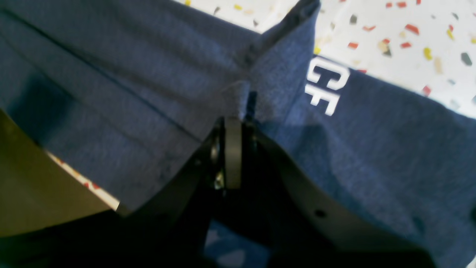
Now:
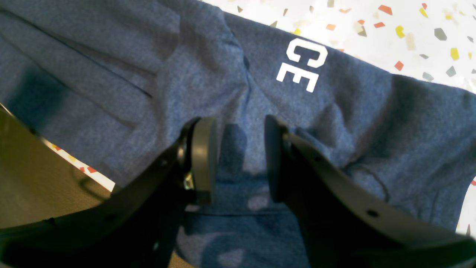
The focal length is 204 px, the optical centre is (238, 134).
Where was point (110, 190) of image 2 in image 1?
[114, 207]
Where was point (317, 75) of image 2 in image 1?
[337, 97]
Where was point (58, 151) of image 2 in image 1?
[62, 164]
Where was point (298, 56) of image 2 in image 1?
[317, 77]
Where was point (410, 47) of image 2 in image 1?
[438, 71]
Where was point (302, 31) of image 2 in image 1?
[321, 49]
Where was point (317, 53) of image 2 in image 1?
[338, 74]
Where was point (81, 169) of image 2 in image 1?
[85, 184]
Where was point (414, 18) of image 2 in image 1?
[443, 40]
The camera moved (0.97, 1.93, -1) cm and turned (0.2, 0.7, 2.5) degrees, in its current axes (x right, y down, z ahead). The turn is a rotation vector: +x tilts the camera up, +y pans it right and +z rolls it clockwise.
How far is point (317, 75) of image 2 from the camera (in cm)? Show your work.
In image 1: (337, 97)
Lens distortion: small
Corrected for the turn = (337, 97) rotated by (-0.2, -0.7, -2.5) degrees = (332, 94)
Parallax in y = 94 - 75 = 19 px
Pixels from centre = 94 - 134 = -40 px
Depth = (focal length · move down - pixels from centre · move ahead) / parallax = (204 · 1.93 - (-40) · (-1)) / 19 = (393.72 - 40) / 19 = 353.72 / 19 = 18.6 cm
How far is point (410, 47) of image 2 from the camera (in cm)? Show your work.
In image 1: (438, 71)
Lens distortion: small
Corrected for the turn = (438, 71) rotated by (-0.2, -0.7, -2.5) degrees = (430, 64)
Parallax in x = 430 - 410 = 20 px
Pixels from centre = 430 - 238 = 192 px
Depth = (focal length · move right - pixels from centre · move ahead) / parallax = (204 · 0.97 - 192 · (-1)) / 20 = (197.88 - (-192)) / 20 = 389.88 / 20 = 19.5 cm
